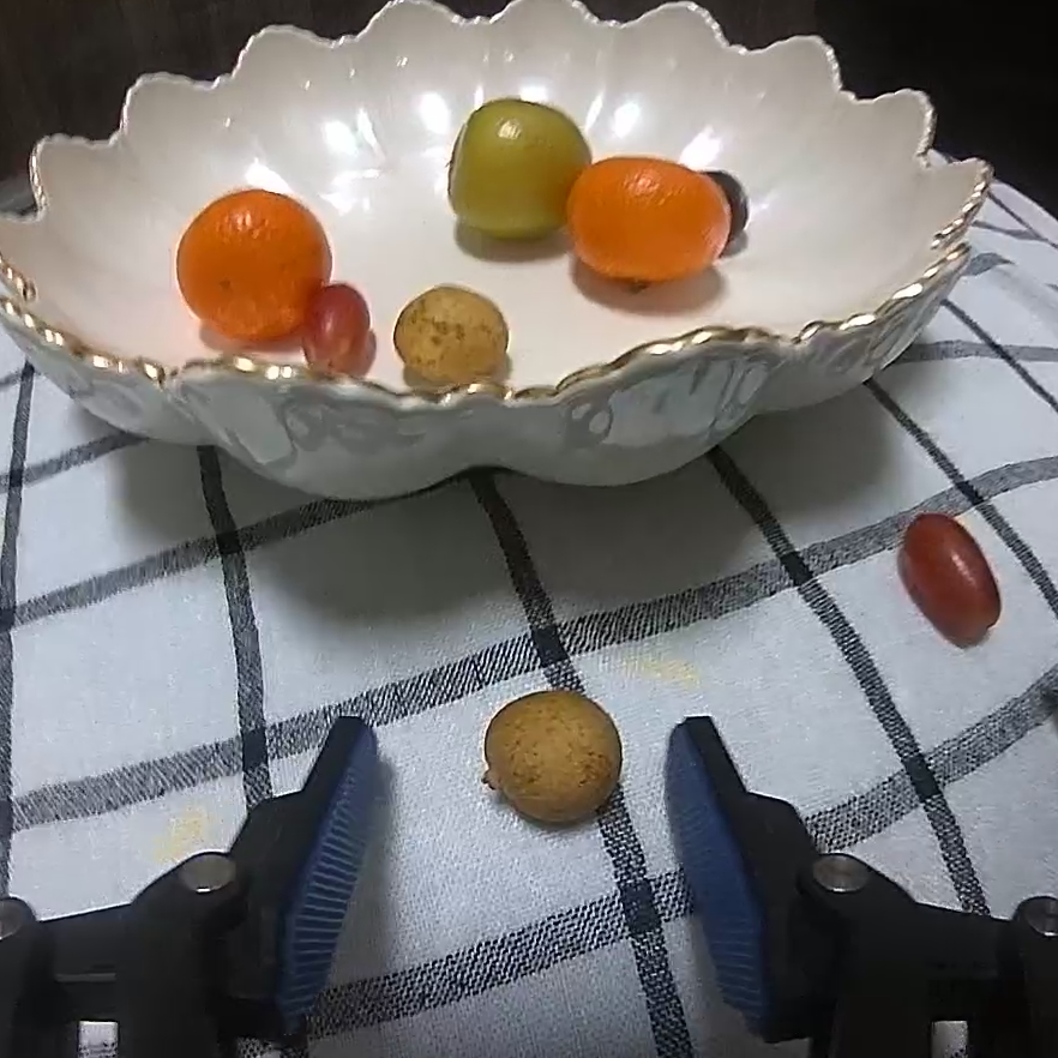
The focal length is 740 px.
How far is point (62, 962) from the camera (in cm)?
6.3
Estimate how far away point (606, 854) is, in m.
0.12
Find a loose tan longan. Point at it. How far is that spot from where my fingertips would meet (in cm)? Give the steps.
Where the fingertips would meet: pixel (520, 740), depth ≈ 13.1 cm
Loose tan longan: pixel (552, 753), depth ≈ 11.2 cm
Ahead = object depth - fingertip depth = 11.2 - 13.1 = -1.9 cm
Right of the fingertips ≈ 0.5 cm
Down from the fingertips ≈ -0.3 cm
Distance = √(ahead² + right² + down²) = √((-1.9)² + 0.5² + (-0.3)²) = 2.0 cm
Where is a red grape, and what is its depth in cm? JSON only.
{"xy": [951, 577], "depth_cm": 13.7}
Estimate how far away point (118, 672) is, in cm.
14.0
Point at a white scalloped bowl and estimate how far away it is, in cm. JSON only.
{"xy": [651, 415], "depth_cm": 10.8}
